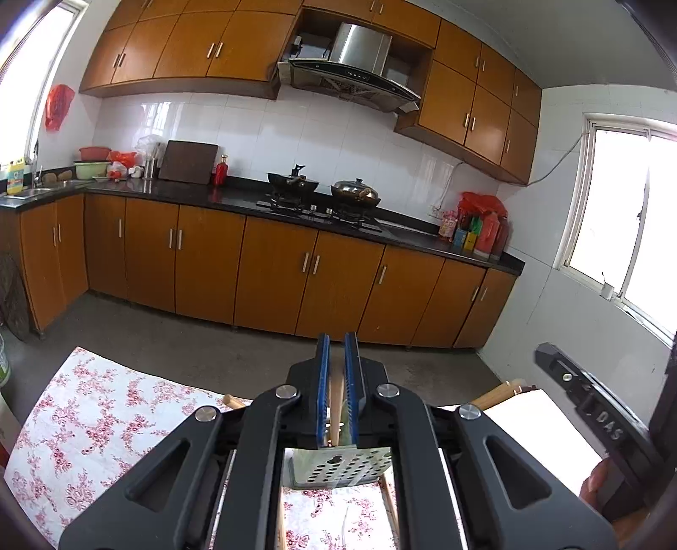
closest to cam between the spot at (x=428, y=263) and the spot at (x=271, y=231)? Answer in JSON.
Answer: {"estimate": "spot at (x=271, y=231)"}
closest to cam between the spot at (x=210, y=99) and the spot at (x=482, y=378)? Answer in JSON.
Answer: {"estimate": "spot at (x=210, y=99)"}
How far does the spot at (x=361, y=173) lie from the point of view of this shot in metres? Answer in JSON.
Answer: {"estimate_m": 1.77}
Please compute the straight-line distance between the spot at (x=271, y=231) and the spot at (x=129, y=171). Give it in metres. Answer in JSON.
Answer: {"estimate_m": 1.29}
